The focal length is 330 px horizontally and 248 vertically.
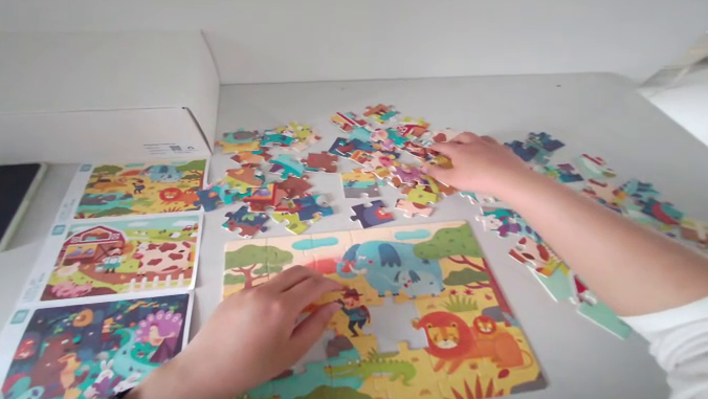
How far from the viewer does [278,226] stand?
0.428m

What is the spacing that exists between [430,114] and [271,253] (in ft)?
1.353

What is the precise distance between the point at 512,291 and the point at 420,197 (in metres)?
0.183

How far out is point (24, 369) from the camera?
0.322 meters

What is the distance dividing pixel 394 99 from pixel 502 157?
0.288 metres

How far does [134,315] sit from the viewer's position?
1.161 feet

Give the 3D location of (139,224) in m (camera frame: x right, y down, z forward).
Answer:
(-0.276, 0.041, 0.413)

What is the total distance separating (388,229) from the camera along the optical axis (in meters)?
0.441

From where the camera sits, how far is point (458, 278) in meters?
0.413

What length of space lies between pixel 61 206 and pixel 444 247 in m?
0.504

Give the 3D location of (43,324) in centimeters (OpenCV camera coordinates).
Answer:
(-32.4, 17.2, 34.2)

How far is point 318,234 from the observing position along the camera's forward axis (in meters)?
0.427

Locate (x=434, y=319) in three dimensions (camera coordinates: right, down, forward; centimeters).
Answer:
(8.6, 17.2, 38.4)

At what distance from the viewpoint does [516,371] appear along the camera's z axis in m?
0.366

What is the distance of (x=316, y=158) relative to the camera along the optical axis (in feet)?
1.631

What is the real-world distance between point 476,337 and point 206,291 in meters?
0.301

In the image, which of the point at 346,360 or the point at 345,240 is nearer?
the point at 346,360

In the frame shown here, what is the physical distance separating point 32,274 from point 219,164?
0.888 ft

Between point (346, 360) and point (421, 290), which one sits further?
point (421, 290)

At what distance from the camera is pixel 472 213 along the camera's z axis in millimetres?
470

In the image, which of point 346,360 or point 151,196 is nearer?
point 346,360
